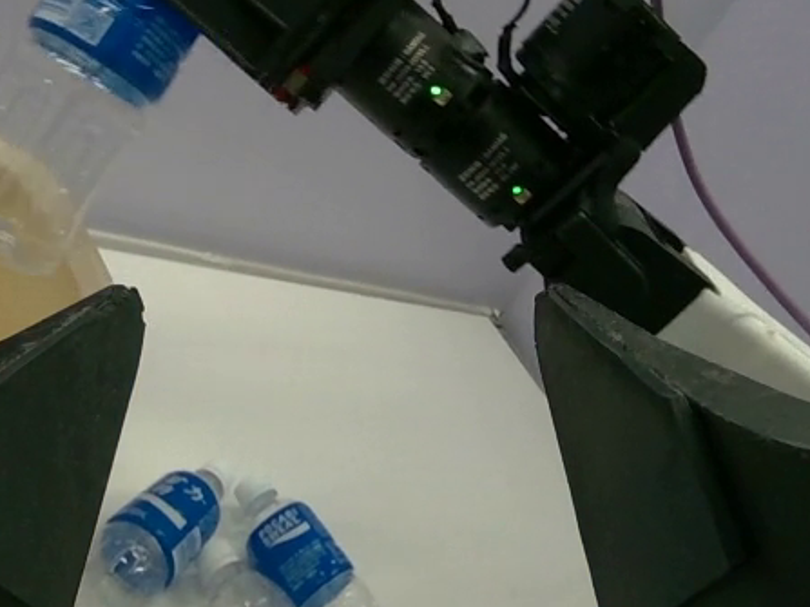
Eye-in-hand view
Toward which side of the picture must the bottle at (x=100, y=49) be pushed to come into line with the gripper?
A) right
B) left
A
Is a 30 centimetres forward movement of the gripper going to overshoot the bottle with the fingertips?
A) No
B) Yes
B
